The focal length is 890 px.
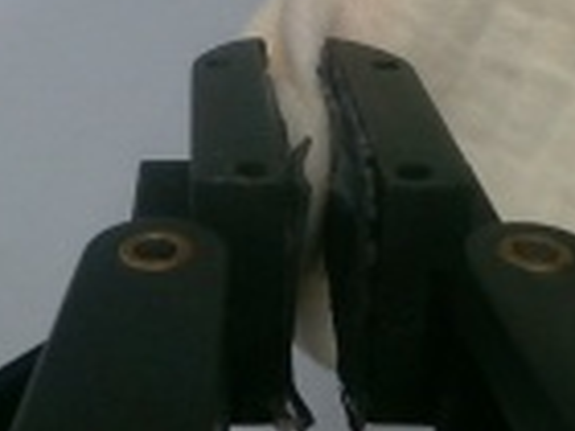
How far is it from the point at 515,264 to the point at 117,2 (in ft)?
0.60

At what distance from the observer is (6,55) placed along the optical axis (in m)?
0.24

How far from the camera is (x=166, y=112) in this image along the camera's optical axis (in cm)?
23.2

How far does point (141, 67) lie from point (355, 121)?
149 millimetres

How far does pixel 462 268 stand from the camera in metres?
0.08

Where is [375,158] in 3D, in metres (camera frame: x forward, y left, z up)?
(0.088, -0.009, 0.006)

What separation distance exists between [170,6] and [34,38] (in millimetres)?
38

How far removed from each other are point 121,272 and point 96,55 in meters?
0.17

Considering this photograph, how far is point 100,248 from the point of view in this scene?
0.256 ft

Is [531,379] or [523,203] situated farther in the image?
[523,203]

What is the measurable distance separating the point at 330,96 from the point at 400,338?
0.112 feet

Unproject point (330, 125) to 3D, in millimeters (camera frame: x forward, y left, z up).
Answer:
(107, -5, 11)

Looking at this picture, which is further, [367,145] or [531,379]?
[367,145]

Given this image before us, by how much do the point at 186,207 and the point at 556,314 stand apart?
0.04 metres

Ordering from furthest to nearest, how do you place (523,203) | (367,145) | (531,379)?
(523,203), (367,145), (531,379)

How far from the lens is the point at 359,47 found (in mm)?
117

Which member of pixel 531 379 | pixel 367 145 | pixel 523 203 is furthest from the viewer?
pixel 523 203

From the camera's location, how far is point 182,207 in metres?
0.09

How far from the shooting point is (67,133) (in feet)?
0.76

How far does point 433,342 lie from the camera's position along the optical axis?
3.46 inches

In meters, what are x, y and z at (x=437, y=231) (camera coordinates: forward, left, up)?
(0.085, -0.014, -0.001)

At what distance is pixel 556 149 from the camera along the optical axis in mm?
189

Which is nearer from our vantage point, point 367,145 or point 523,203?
point 367,145
